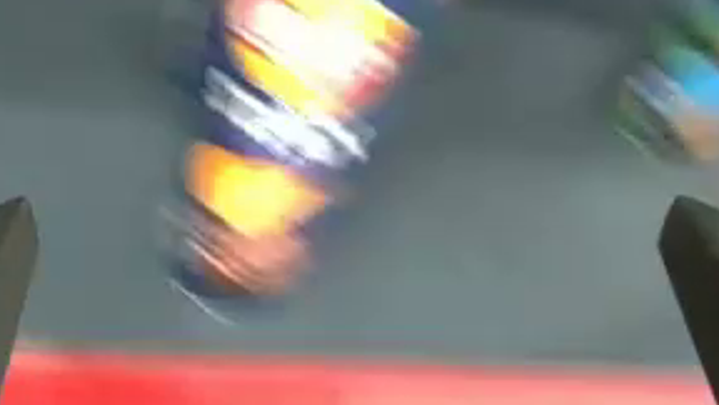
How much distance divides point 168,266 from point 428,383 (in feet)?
0.45

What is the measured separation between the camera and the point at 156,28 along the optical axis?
490 mm

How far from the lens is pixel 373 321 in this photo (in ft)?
1.30

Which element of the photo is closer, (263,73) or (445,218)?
(263,73)

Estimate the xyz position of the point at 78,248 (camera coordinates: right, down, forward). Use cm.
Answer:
(-13.4, 2.2, 37.5)

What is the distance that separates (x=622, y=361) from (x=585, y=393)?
25mm

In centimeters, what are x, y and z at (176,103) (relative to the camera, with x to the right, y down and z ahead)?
(-10.4, -5.5, 45.5)

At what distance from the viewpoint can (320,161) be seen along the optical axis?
302 mm

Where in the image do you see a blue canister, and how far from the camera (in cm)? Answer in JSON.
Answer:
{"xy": [310, 81], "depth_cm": 26.6}

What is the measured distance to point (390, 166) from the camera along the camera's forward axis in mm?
467

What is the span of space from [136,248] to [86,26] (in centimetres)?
16.4

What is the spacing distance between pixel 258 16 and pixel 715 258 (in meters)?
0.17

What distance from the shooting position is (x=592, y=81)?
580mm

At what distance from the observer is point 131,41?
0.48 metres

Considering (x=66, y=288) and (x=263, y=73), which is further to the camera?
(x=66, y=288)

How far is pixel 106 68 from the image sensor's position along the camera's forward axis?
1.503ft

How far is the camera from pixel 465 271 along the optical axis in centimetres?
43.6

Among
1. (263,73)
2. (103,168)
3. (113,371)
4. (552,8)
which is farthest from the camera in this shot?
(552,8)
